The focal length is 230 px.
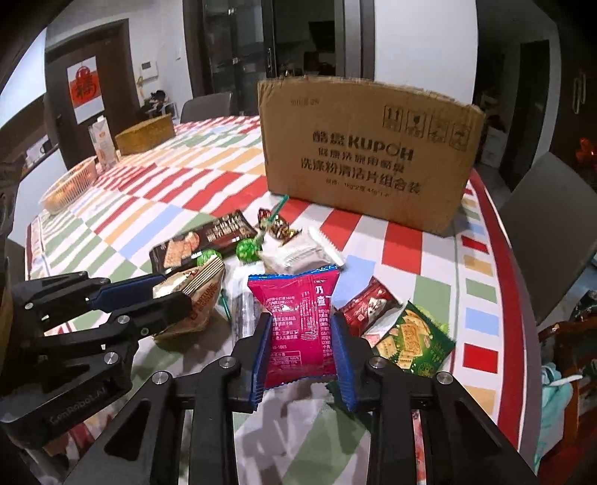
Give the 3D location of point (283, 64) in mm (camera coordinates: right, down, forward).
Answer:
(-316, -3249, 2870)

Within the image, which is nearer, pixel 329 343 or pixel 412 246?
pixel 329 343

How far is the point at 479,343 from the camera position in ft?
0.469

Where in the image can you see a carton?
(102, 143)

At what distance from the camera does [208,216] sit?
27.7 centimetres

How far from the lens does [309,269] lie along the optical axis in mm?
189

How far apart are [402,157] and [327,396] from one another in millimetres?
211

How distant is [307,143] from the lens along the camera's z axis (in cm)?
22.5

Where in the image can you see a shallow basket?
(71, 183)

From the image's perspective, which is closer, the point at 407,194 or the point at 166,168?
the point at 407,194

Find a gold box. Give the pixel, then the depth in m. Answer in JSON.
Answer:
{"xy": [146, 134], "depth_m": 0.560}

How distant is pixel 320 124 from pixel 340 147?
0.032 meters

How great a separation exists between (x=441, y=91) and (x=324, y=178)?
129.4 centimetres

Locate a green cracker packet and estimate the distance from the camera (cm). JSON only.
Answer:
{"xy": [414, 343], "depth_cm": 13.0}

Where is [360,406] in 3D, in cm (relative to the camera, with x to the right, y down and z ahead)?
(2.0, 5.0, 6.4)

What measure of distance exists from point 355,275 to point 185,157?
1.591ft

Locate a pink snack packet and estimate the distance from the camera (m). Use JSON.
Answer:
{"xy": [298, 320], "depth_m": 0.115}

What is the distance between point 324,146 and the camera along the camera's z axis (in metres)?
0.220

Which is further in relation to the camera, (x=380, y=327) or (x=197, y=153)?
(x=197, y=153)

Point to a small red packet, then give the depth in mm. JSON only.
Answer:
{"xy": [368, 305], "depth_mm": 159}

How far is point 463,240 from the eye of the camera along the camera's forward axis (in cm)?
23.0

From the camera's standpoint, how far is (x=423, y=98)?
0.140 metres

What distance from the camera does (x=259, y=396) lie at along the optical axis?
0.231ft
